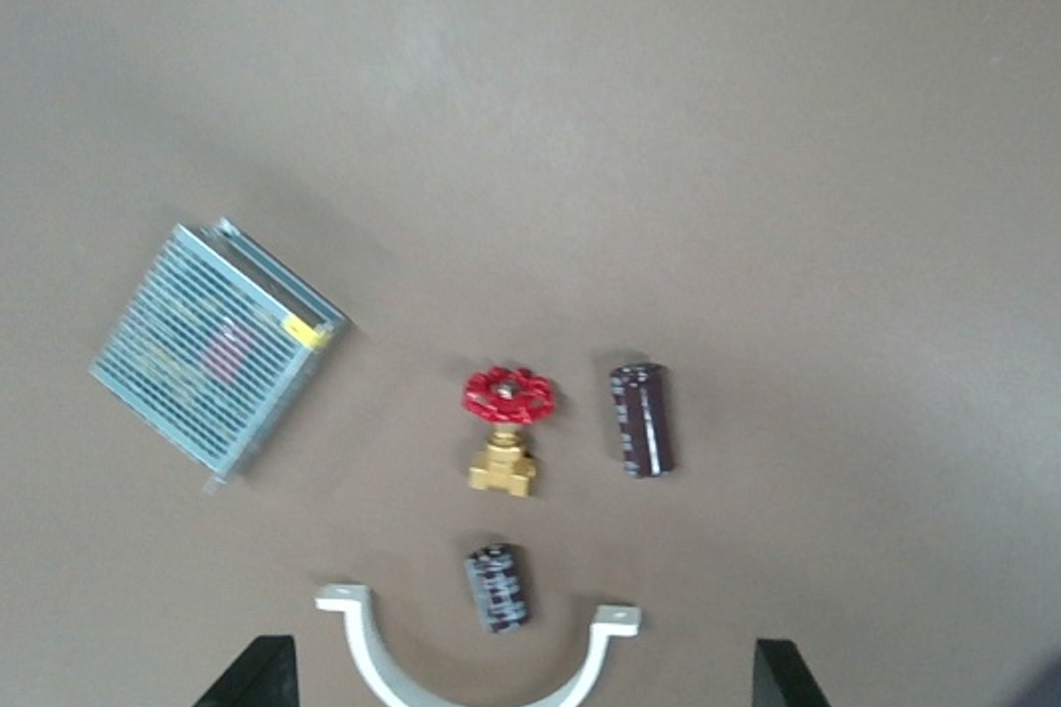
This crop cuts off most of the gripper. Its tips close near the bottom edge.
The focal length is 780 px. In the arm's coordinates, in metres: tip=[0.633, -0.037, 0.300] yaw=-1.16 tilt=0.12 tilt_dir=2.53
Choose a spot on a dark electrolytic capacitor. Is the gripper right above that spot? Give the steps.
Dark electrolytic capacitor: at (640, 380)
Spot straight below the gripper: (607, 416)
Error right in the picture ≈ 0.020 m
Error up in the picture ≈ 0.025 m
Picture right, in the arm's axes = (cos(yaw), sin(yaw)) = (cos(-1.16), sin(-1.16)) = (0.399, -0.917)
Picture up, in the arm's axes = (-sin(yaw), cos(yaw)) = (0.917, 0.399)
Move = error right * picture right + error up * picture up = 0.020 * (0.399, -0.917) + 0.025 * (0.917, 0.399) = (0.031, -0.008) m
Target = tip + move = (0.633, -0.037) + (0.031, -0.008) = (0.664, -0.045) m
Distance to move = sqrt(0.031^2 + (-0.008)^2) = 0.032 m
Lined up (within 0.02 m)? 0.032 >= 0.02, so no
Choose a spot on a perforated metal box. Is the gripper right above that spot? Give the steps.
Perforated metal box: at (218, 340)
Spot straight below the gripper: (607, 416)
Error right in the picture ≈ -0.225 m
Error up in the picture ≈ 0.051 m
Picture right, in the arm's axes = (cos(yaw), sin(yaw)) = (cos(-1.16), sin(-1.16)) = (0.399, -0.917)
Picture up, in the arm's axes = (-sin(yaw), cos(yaw)) = (0.917, 0.399)
Move = error right * picture right + error up * picture up = -0.225 * (0.399, -0.917) + 0.051 * (0.917, 0.399) = (-0.043, 0.227) m
Target = tip + move = (0.633, -0.037) + (-0.043, 0.227) = (0.590, 0.190) m
Distance to move = sqrt((-0.043)^2 + 0.227^2) = 0.231 m
Lined up (within 0.02 m)? 0.231 >= 0.02, so no
